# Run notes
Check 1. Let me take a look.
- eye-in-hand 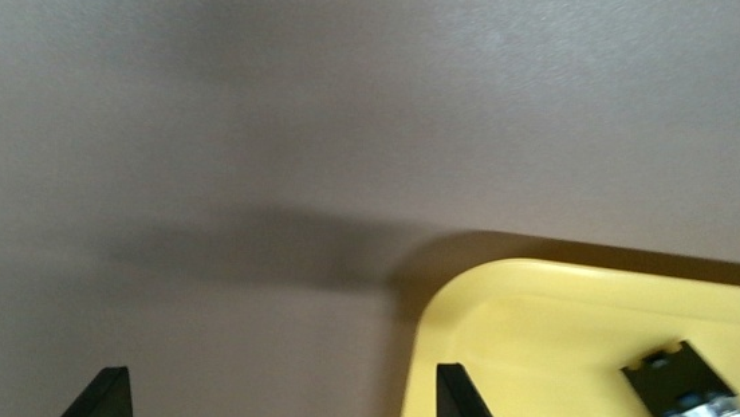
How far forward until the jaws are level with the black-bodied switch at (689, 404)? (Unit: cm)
Looks like 2.2 cm.
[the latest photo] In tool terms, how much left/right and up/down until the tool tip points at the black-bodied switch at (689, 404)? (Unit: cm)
Adjust 14.8 cm right and 2.4 cm down.
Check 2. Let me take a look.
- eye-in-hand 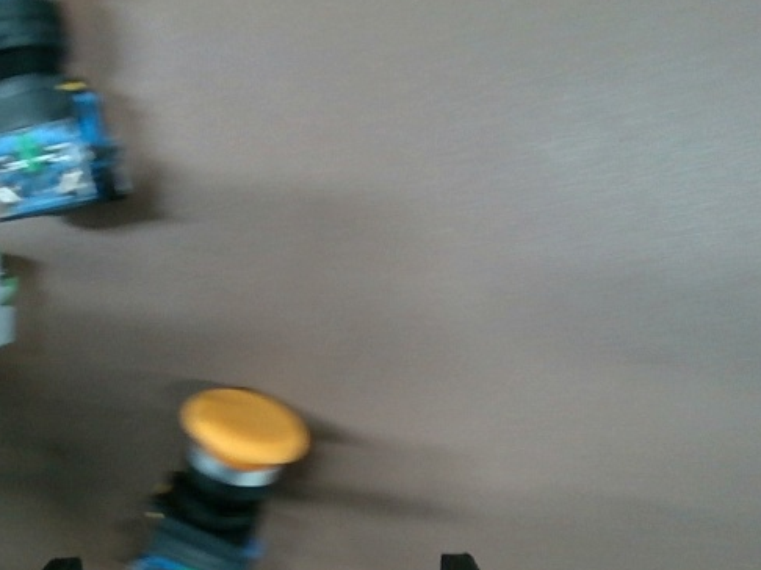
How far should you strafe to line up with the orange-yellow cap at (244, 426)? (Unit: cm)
Should be 0.7 cm left.
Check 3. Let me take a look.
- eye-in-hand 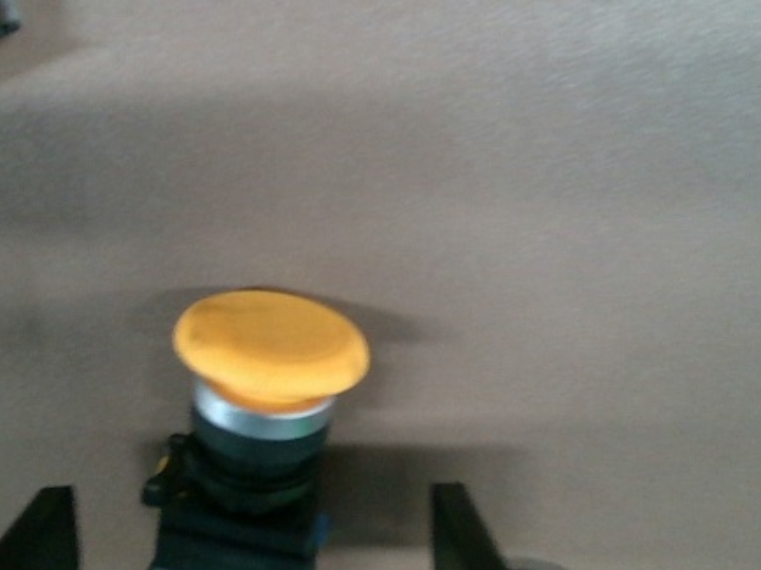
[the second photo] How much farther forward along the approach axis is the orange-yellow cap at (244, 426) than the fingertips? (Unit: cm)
Around 3.2 cm to go.
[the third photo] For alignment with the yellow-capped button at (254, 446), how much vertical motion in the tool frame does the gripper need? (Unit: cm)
Go 2.5 cm up.
